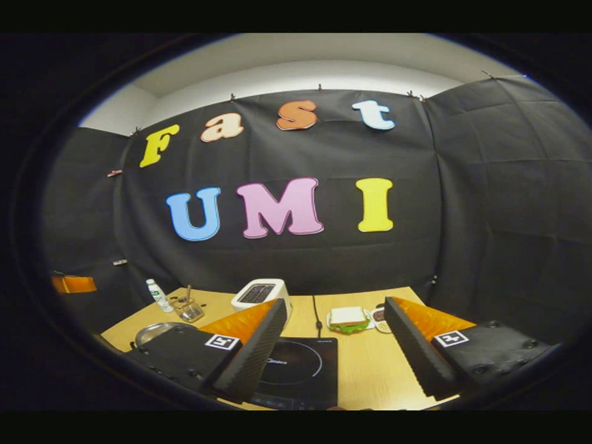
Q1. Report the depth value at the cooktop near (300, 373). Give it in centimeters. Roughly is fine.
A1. roughly 27 cm

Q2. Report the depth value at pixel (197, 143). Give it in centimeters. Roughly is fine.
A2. roughly 83 cm

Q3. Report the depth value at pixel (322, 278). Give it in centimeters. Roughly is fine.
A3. roughly 88 cm

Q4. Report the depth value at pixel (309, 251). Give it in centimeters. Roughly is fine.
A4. roughly 88 cm

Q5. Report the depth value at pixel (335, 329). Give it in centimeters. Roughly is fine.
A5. roughly 46 cm

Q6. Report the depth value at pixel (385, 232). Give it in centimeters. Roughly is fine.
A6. roughly 82 cm

